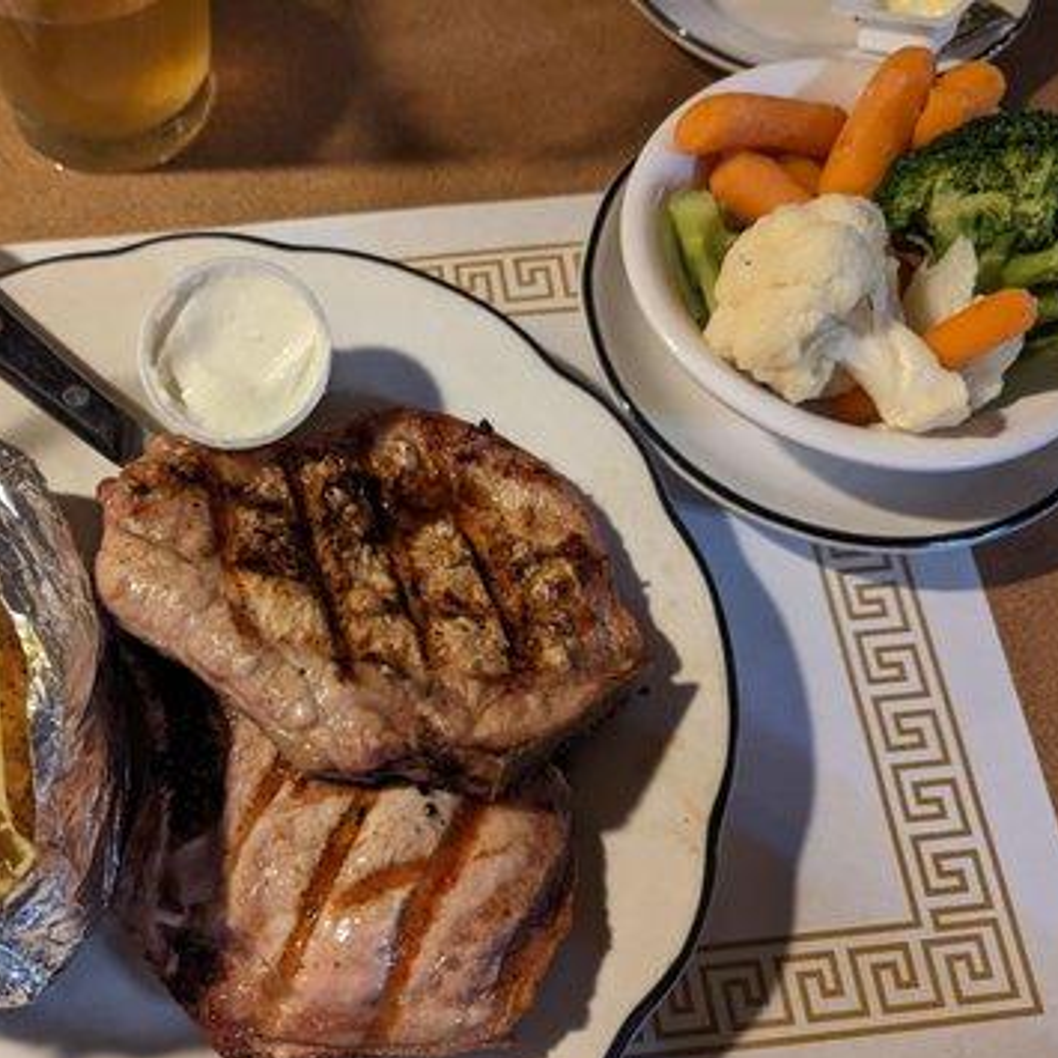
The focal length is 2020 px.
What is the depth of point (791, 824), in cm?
51.2
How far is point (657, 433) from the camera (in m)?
0.534
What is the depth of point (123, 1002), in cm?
47.5
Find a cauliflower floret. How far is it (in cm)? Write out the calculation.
Position in the image: (830, 314)
Edge pixels: (740, 236), (958, 421)
Size in pixels = √((958 − 740)² + (421 − 236)²) = 286 px
Actual size ≈ 6.9 cm
Distance from the camera = focal length × actual size / size in pixels = 2020 × 6.9 / 286 = 48.7 cm
